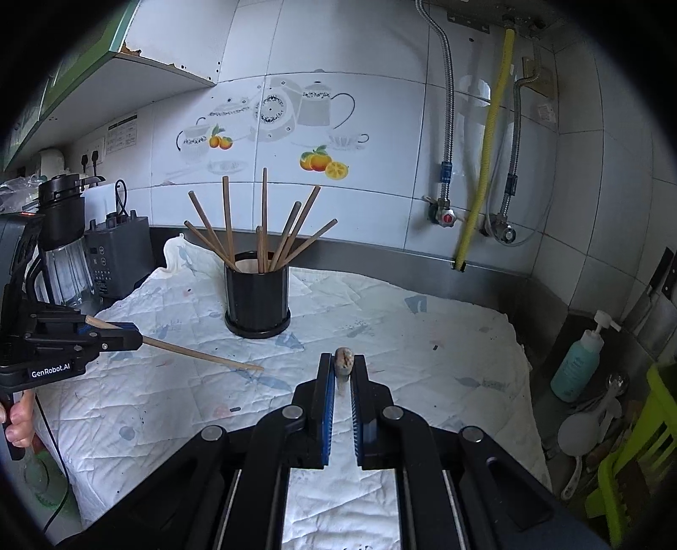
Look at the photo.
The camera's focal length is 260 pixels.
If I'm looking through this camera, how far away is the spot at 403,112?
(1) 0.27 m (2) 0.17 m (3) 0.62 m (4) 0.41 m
4
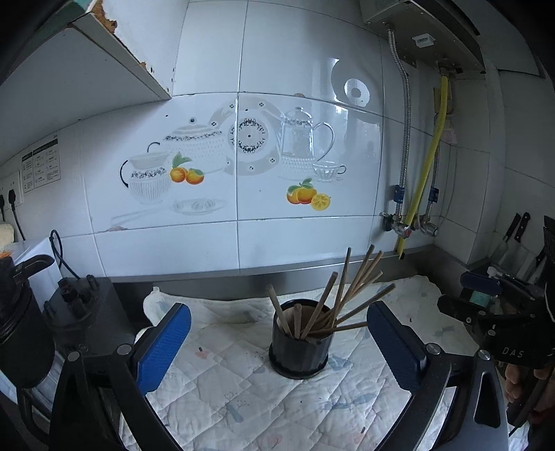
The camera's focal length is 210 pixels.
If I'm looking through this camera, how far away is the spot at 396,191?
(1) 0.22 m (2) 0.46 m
2
